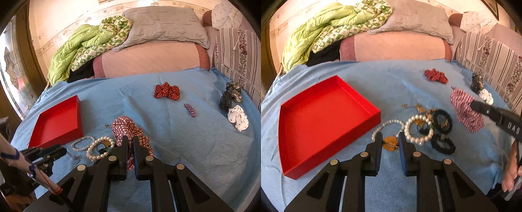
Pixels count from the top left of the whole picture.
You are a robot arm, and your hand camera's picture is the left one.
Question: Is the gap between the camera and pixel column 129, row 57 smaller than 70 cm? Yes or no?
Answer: Yes

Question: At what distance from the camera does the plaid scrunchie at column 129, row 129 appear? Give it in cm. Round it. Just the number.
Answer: 14

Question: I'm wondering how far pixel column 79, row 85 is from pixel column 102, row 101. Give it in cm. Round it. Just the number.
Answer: 33

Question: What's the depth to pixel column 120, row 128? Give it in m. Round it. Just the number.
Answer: 0.15

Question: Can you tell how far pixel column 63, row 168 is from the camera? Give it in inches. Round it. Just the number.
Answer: 7

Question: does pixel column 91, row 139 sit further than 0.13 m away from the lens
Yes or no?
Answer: Yes

